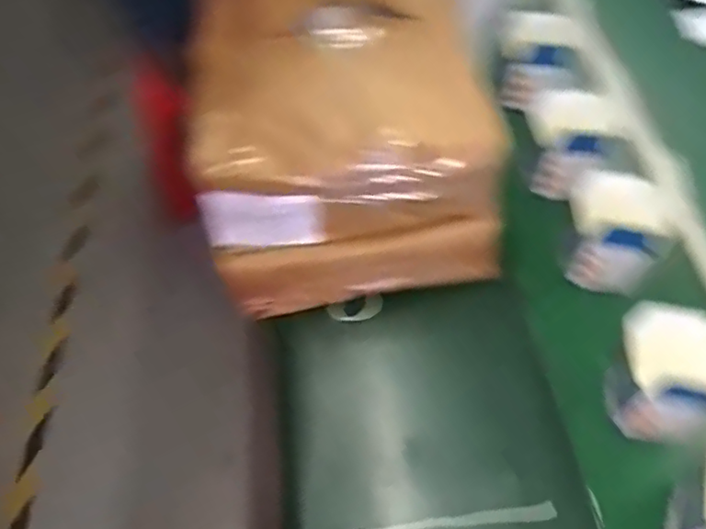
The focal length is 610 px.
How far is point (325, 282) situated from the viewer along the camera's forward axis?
27.84 inches

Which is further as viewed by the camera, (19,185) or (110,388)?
(110,388)

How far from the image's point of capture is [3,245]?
1138 millimetres

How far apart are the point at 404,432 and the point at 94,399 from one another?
1077mm

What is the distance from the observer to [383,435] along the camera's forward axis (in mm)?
646

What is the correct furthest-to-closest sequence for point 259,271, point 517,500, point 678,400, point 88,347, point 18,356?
point 88,347 > point 18,356 > point 259,271 > point 517,500 > point 678,400

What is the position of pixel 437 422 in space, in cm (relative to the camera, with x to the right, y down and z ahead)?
(9.0, 16.7, 64.3)

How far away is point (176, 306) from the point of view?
1.476 metres

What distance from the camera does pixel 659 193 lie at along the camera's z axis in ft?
2.302

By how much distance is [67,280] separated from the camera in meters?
1.449

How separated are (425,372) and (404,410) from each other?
0.154ft

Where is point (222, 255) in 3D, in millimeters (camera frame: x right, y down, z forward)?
(-141, -10, 693)

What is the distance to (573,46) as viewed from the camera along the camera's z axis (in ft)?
2.732

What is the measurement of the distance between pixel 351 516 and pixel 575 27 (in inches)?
27.34

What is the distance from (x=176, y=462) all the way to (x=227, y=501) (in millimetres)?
159

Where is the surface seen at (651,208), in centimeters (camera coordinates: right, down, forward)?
(36.0, -6.7, 70.0)

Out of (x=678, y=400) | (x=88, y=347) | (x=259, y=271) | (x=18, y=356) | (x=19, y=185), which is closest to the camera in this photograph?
(x=678, y=400)

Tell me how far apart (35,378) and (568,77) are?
1.189m

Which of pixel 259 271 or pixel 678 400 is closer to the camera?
pixel 678 400

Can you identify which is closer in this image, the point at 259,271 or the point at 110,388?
the point at 259,271

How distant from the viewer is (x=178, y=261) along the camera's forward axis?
57.13 inches

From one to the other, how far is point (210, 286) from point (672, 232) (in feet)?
3.503

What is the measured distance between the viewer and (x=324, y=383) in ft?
2.308
